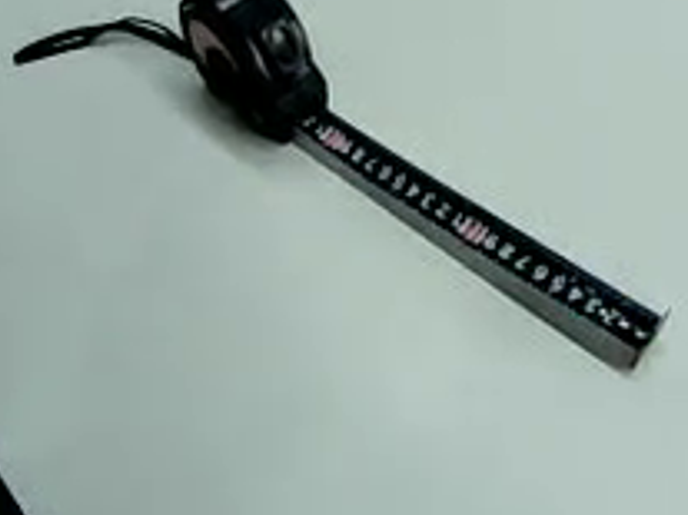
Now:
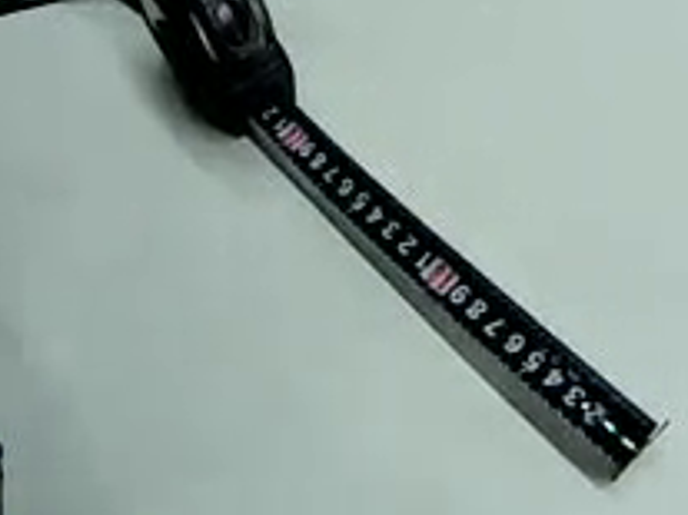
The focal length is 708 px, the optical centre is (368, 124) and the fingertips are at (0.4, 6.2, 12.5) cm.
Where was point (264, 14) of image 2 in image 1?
[302, 38]
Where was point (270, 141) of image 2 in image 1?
[314, 144]
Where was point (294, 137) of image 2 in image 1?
[333, 139]
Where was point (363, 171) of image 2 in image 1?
[403, 160]
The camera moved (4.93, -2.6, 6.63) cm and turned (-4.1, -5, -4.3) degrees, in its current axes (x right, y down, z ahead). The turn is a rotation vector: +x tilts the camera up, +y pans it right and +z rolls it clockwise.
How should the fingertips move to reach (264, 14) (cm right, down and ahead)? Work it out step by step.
Same point in image 1: (302, 38)
Lens distortion: small
Corrected for the turn = (302, 38) rotated by (4.1, 5, 4.3) degrees = (372, -16)
Shift in x = 372 - 264 = 108 px
Pixels from centre = 372 - 368 = 4 px
Depth = (focal length · move right - pixels from centre · move ahead) / shift = (708 · 4.93 - 4 · 6.63) / 108 = (3490.44 - 26.52) / 108 = 3463.92 / 108 = 32.1 cm
Right of the camera ≈ -4.8 cm
Down from the camera ≈ -5.1 cm
From the fingertips = (right, down, depth) - fingertips = (-4.8, -5.1, 32.1) - (0.4, 6.2, 12.5) = (-5.2, -11.3, 19.6) cm
Between the fingers? no
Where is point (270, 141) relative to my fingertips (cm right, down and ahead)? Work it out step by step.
Same point in image 1: (314, 144)
Lens distortion: small
Corrected for the turn = (314, 144) rotated by (4.1, 5, 4.3) degrees = (376, 92)
Shift in x = 376 - 270 = 106 px
Pixels from centre = 376 - 368 = 8 px
Depth = (focal length · move right - pixels from centre · move ahead) / shift = (708 · 4.93 - 8 · 6.63) / 106 = (3490.44 - 53.04) / 106 = 3437.4 / 106 = 32.4 cm
Right of the camera = (x - centre x) · depth / focal length = (270 - 368) · 32.4 / 708 = -4.5 cm
Down from the camera = (y - centre y) · depth / focal length = (141 - 124) · 32.4 / 708 = 0.8 cm
From the fingertips = (right, down, depth) - fingertips = (-4.5, 0.8, 32.4) - (0.4, 6.2, 12.5) = (-4.9, -5.4, 19.9) cm
Between the fingers? no
